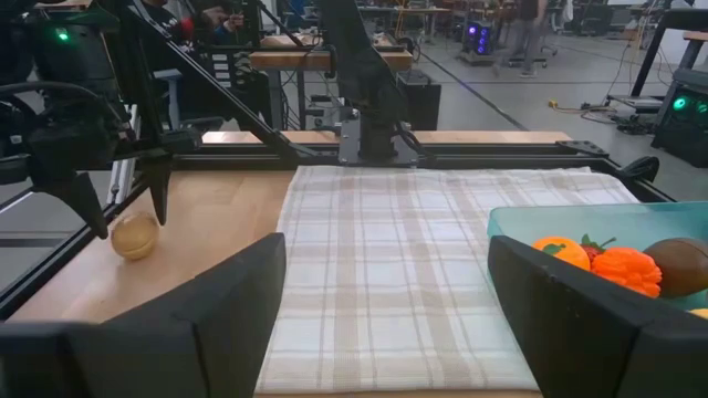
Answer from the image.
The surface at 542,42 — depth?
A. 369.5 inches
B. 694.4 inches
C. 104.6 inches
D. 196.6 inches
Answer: D.
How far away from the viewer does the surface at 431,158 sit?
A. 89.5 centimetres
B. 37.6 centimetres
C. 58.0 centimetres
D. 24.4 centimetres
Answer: C.
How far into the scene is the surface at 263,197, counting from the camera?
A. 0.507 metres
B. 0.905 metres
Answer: A.
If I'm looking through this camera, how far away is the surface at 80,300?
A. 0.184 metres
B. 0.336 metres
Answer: B.
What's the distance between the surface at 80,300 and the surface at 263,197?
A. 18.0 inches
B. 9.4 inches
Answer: B.
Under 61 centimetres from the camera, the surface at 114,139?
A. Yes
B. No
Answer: A.
